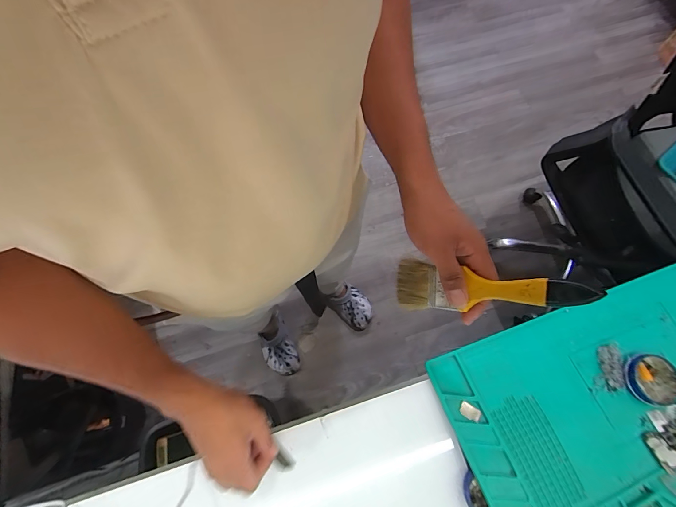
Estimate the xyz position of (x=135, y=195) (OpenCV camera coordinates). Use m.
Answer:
(-0.091, -0.026, 0.152)

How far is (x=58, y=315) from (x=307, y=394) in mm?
945

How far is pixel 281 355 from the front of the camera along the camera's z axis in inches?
46.14

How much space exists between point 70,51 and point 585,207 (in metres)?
1.014

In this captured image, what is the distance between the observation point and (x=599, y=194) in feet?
2.680

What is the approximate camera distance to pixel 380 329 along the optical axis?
1.266m

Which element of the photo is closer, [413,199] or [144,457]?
[413,199]

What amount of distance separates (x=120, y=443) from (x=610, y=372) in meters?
1.183

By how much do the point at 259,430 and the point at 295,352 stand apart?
0.809m

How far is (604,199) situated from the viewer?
0.807m

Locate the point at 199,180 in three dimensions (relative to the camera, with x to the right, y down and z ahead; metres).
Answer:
(-0.070, -0.037, 0.172)

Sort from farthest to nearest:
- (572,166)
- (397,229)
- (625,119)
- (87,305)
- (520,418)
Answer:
(397,229)
(572,166)
(625,119)
(520,418)
(87,305)

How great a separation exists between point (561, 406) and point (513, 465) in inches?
3.95

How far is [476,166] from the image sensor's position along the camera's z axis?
1567 mm

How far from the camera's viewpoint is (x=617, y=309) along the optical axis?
0.494m

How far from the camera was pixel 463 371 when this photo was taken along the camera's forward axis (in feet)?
1.515

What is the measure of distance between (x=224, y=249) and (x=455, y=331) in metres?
1.231

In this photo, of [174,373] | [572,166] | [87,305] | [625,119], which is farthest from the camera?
[572,166]

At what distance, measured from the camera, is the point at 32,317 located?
0.282 meters

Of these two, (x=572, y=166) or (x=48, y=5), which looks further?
(x=572, y=166)

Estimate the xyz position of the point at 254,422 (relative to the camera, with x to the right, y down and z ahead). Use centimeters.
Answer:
(-9.5, 19.3, 38.9)

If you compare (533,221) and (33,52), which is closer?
(33,52)

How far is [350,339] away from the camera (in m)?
1.274
